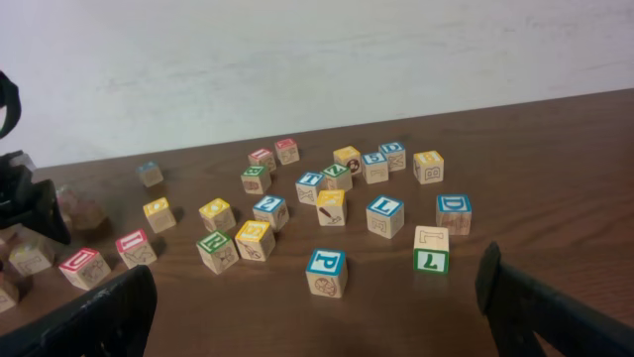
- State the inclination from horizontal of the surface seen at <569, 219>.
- 0°.
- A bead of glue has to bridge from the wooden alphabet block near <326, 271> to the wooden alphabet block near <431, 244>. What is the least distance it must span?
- 6.2 centimetres.
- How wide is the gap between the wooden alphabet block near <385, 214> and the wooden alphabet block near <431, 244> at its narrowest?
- 3.1 centimetres.
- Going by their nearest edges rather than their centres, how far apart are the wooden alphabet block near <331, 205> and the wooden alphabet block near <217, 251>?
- 9.7 centimetres.
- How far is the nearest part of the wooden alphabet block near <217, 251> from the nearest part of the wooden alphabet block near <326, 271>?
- 9.4 centimetres.
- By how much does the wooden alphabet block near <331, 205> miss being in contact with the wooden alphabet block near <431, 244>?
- 8.6 centimetres.
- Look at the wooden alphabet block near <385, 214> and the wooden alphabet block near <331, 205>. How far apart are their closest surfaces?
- 2.6 centimetres.
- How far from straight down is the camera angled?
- 59°.
